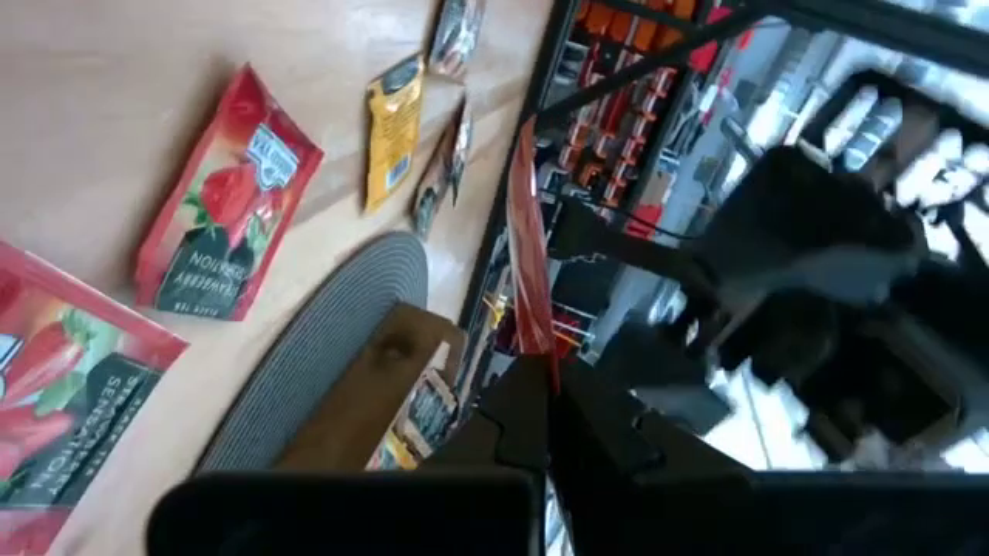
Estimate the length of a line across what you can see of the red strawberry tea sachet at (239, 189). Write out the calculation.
Physical span ≈ 7.4 cm
Edge pixels: (178, 312), (279, 109)
Apparent span = √((279 - 178)² + (312 - 109)²) = 227 px
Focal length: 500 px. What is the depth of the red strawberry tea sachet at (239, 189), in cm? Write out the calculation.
Distance = focal length × physical span / apparent span = 500 × 7.4 / 227 = 16.3 cm
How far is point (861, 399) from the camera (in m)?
0.202
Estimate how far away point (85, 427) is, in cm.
13.9
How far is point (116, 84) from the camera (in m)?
0.114
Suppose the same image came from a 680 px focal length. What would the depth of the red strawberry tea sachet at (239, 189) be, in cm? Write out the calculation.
Distance = focal length × physical span / apparent span = 680 × 7.4 / 227 = 22.2 cm
